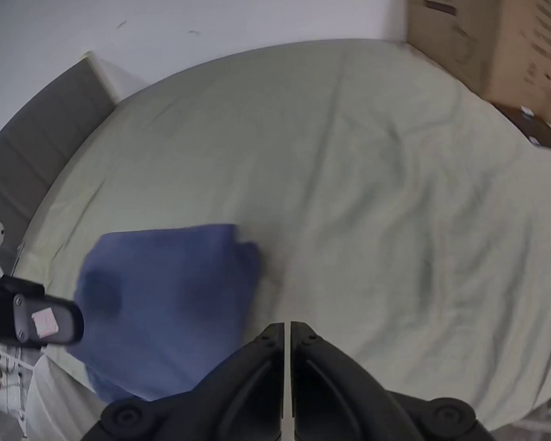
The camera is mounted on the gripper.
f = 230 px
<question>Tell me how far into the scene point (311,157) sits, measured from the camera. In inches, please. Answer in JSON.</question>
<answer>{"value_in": 11.8}</answer>
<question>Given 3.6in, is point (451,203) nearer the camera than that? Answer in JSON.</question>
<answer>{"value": false}</answer>
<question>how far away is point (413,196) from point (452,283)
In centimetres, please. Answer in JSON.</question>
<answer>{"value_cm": 11.0}</answer>
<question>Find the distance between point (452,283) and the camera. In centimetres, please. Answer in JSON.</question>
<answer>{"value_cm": 16.8}</answer>
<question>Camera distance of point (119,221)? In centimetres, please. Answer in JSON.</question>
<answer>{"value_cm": 32.0}</answer>
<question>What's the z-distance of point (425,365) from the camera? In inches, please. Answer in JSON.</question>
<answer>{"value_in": 5.3}</answer>
